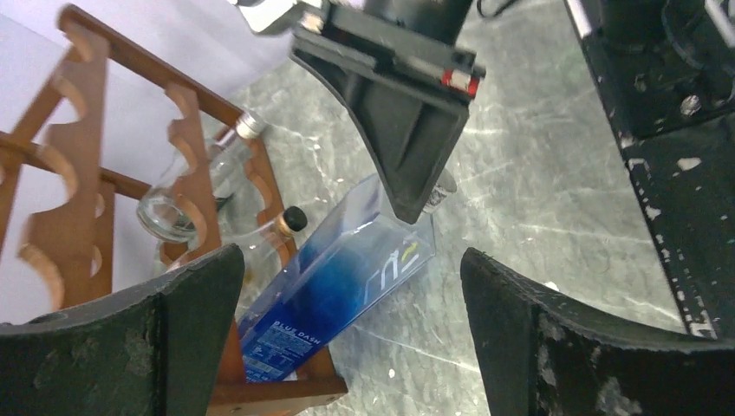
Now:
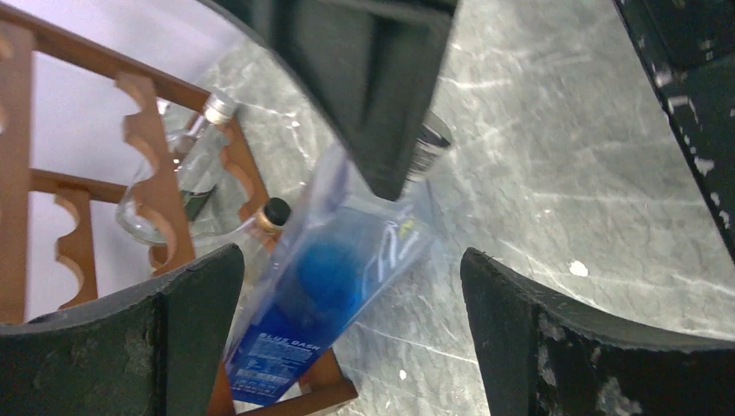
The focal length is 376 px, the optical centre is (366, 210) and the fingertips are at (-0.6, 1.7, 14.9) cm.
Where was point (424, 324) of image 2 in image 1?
[415, 329]
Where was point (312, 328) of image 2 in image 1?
[317, 323]
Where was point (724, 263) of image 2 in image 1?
[663, 290]
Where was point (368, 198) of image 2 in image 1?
[391, 218]
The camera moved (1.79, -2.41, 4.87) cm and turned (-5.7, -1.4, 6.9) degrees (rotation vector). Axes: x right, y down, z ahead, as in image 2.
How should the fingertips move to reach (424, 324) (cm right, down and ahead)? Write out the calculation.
Same point in image 1: (415, 329)
Lens distortion: small
Corrected for the turn = (415, 329) rotated by (5.7, 1.4, -6.9) degrees = (434, 282)
Shift in y = 282 - 324 = -42 px
Pixels from centre = 282 - 210 = 72 px
Depth = (focal length * move down - pixels from centre * move ahead) / shift = (376 * (-2.41) - 72 * 4.87) / (-42) = (-906.16 - 350.64) / (-42) = -1256.8 / (-42) = 29.9 cm
Right of the camera = (x - centre x) * depth / focal length = (424 - 366) * 29.9 / 376 = 4.6 cm
Down from the camera = (y - centre y) * depth / focal length = (324 - 210) * 29.9 / 376 = 9.1 cm
Offset = (right, down, depth) - fingertips = (4.6, 9.1, 29.9) - (-0.6, 1.7, 14.9) = (5.2, 7.4, 15.0) cm
If I closed now, would that point be between the fingertips? no
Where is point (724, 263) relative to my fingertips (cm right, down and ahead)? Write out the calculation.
Same point in image 1: (663, 290)
Lens distortion: small
Corrected for the turn = (663, 290) rotated by (5.7, 1.4, -6.9) degrees = (680, 216)
Shift in y = 216 - 263 = -47 px
Pixels from centre = 216 - 210 = 6 px
Depth = (focal length * move down - pixels from centre * move ahead) / shift = (376 * (-2.41) - 6 * 4.87) / (-47) = (-906.16 - 29.22) / (-47) = -935.38 / (-47) = 19.9 cm
Right of the camera ~ 19.2 cm
Down from the camera ~ 2.9 cm
Offset = (right, down, depth) - fingertips = (19.2, 2.9, 19.9) - (-0.6, 1.7, 14.9) = (19.8, 1.2, 5.0) cm
If I closed now, would that point be between the fingertips? no
